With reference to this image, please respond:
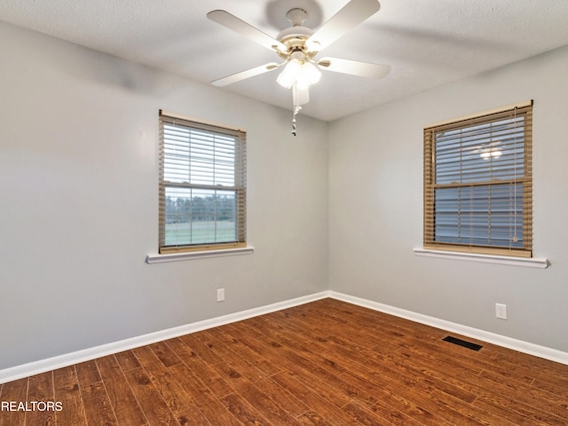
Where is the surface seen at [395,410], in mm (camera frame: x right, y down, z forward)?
(655, 1155, 1813)

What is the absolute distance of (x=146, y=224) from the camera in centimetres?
277

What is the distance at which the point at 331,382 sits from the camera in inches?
83.2

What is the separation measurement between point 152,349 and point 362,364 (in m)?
1.73

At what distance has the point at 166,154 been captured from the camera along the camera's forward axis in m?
2.92

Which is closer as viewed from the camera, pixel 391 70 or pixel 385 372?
pixel 385 372

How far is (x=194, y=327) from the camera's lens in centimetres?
304

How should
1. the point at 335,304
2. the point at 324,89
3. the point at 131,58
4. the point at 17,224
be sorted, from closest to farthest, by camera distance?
the point at 17,224
the point at 131,58
the point at 324,89
the point at 335,304

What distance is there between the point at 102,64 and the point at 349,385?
3.07 m

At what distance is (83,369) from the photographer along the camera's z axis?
232cm

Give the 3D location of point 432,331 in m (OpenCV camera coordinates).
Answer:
(1.44, 1.15, 2.99)

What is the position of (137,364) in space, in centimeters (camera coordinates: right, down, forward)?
(-110, 114, 239)

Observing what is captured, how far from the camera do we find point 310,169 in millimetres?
4090

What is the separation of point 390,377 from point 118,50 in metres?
3.23

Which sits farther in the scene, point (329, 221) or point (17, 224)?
point (329, 221)

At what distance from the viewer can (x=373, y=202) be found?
3.74 meters

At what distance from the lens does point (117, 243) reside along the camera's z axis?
2.62 m

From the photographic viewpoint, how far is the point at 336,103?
3.57 m

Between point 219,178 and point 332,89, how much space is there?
1480mm

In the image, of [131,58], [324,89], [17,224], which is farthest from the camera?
[324,89]

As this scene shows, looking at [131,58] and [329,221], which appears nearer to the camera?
[131,58]

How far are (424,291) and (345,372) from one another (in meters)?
1.47

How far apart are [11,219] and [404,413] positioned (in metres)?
2.83
